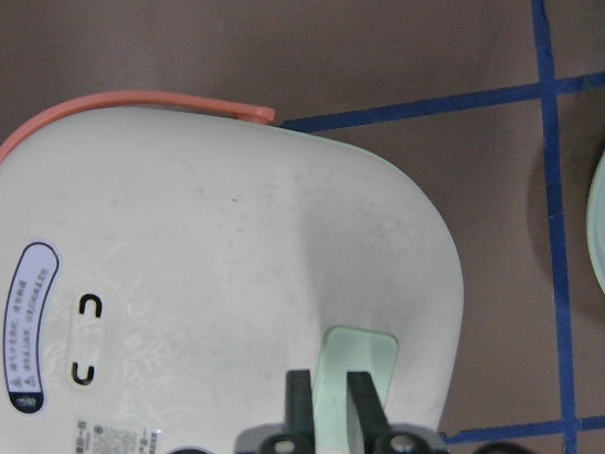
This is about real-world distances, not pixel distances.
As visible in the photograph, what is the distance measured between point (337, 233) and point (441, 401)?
75 mm

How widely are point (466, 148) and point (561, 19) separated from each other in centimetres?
10.1

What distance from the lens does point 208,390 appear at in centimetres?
18.0

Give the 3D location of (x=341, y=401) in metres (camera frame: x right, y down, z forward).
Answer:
(0.014, 0.061, 0.180)

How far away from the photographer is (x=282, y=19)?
336 mm

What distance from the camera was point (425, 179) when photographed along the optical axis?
0.35 m

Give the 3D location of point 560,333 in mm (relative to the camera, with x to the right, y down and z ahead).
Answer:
(182, 75, 365)

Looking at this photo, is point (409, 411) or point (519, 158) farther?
point (519, 158)

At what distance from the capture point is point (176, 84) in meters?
0.35

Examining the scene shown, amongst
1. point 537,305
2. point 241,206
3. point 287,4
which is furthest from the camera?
point 537,305

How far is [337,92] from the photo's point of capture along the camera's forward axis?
1.125ft

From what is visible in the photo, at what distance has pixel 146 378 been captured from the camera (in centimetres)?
18.0

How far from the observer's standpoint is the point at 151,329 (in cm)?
17.7

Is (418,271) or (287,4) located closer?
(418,271)

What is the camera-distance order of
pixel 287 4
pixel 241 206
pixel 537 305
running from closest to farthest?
pixel 241 206
pixel 287 4
pixel 537 305

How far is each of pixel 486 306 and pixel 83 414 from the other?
10.86 inches

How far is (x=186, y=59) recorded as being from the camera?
343 millimetres

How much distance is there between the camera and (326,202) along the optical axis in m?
0.17

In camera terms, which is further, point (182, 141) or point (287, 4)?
point (287, 4)

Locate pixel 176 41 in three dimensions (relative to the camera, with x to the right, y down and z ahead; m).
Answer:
(-0.086, -0.126, 0.342)

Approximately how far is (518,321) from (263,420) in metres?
0.25

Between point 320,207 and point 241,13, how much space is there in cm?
21.9

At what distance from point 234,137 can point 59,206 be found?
65mm
